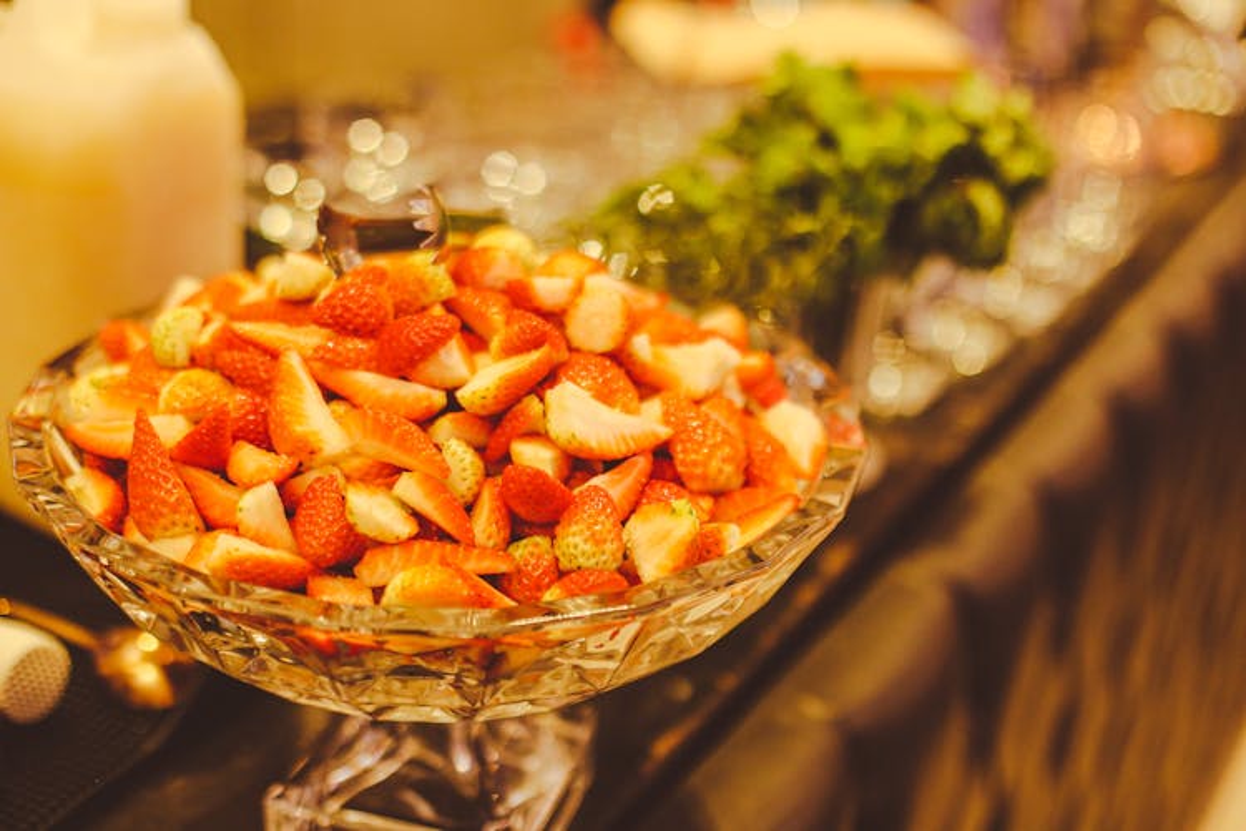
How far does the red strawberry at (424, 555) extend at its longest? About 0.04m
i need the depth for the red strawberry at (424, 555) About 0.52m
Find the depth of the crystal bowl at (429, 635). About 0.48m
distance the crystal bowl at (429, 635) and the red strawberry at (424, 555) About 0.04m
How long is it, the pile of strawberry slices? About 0.23m
